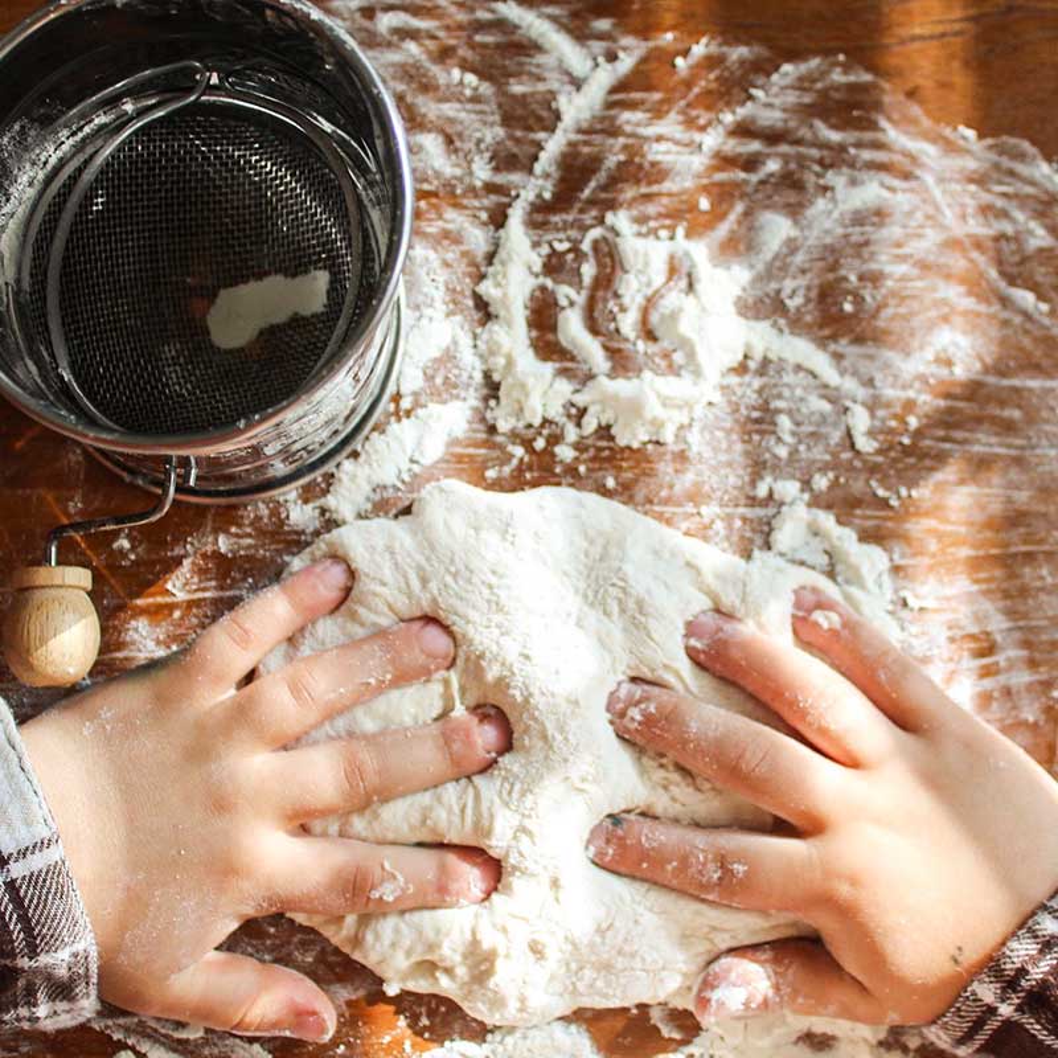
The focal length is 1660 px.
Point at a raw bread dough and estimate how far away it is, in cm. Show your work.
Position in the image: (562, 762)
Edges: (536, 492), (552, 1016)
Size in the image = √((552 - 536)² + (1016 - 492)²) = 524 px
Physical size ≈ 14.0 cm
Depth = focal length × physical size / size in the image = 1660 × 14.0 / 524 = 44.4 cm
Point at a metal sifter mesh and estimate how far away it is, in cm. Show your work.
Position in the image: (189, 254)
Edges: (81, 402), (311, 140)
Size in the image = √((311 - 81)² + (402 - 140)²) = 349 px
Physical size ≈ 9.1 cm
Depth = focal length × physical size / size in the image = 1660 × 9.1 / 349 = 43.3 cm
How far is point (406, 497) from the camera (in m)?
0.463
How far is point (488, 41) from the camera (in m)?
0.466
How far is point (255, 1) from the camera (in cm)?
41.2
